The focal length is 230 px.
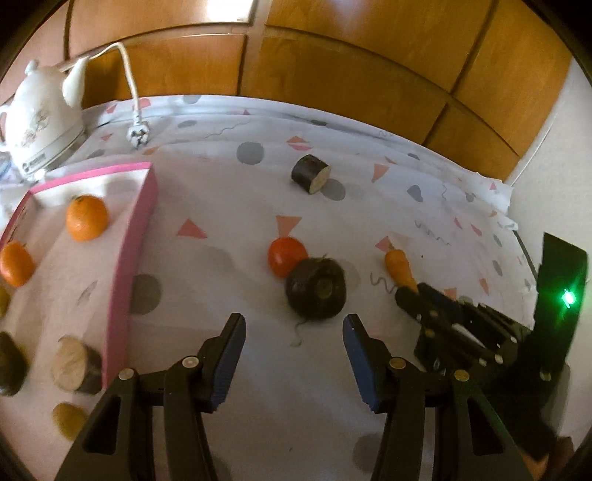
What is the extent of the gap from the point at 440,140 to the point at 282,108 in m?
0.346

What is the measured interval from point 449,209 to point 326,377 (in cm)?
32.1

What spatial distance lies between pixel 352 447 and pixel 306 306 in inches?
3.97

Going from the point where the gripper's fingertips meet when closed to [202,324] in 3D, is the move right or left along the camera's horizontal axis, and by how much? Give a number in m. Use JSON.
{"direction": "left", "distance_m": 0.056}

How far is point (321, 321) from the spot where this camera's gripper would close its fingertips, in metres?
0.030

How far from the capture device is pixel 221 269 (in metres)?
0.155

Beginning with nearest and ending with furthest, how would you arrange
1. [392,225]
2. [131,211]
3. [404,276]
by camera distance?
[131,211] → [404,276] → [392,225]

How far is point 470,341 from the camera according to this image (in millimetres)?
101

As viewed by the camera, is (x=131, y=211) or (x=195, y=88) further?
(x=195, y=88)

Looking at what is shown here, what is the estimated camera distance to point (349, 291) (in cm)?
17.3

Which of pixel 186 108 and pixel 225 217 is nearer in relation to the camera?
pixel 225 217

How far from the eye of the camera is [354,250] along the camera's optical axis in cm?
20.0

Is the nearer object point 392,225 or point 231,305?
point 231,305

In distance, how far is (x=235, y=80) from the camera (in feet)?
0.915

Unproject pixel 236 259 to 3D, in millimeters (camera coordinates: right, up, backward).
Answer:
(-42, -1, -163)

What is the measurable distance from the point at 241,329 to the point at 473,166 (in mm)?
639

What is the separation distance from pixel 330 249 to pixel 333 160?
122 mm

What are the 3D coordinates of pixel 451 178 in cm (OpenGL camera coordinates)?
(33.1, 16.5, -37.2)

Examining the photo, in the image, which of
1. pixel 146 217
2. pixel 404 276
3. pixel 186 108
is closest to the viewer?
pixel 146 217

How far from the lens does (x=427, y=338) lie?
4.53 inches

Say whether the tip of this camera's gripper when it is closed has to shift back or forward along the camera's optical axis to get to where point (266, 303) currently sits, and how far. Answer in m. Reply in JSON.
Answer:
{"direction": "forward", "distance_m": 0.019}

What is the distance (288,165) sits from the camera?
23.9 cm

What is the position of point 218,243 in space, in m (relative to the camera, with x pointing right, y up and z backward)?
(-0.057, 0.011, -0.167)

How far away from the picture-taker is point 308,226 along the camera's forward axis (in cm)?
20.2

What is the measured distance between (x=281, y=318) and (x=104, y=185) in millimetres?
203

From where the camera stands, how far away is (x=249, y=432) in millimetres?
98

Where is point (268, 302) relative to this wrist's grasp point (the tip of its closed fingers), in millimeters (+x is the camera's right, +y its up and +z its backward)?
(-16, 4, -19)
